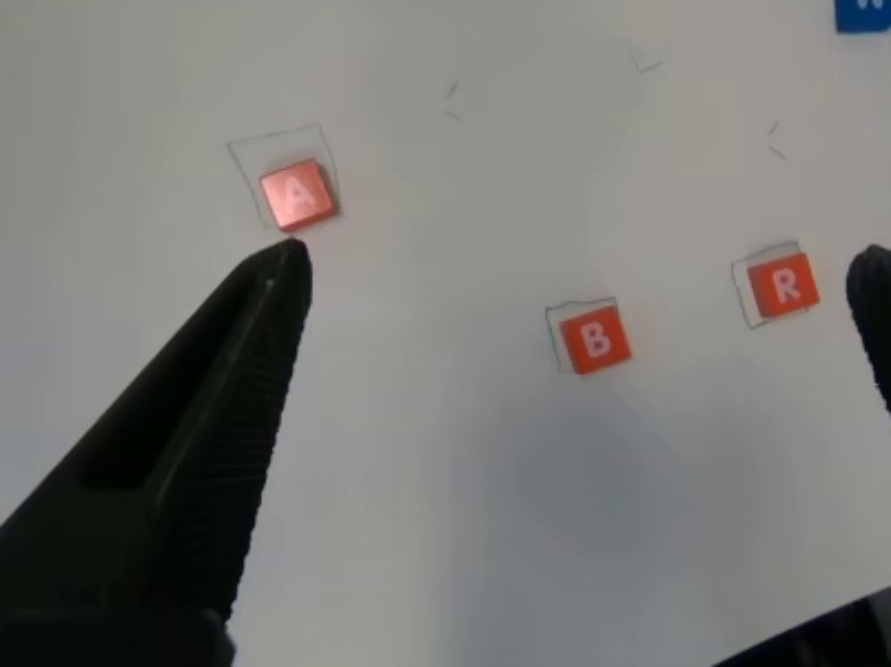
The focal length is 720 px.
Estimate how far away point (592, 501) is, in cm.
39.0
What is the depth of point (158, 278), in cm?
36.9
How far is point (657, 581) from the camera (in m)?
0.391
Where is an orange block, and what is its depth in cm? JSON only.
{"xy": [599, 349], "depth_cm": 37.9}
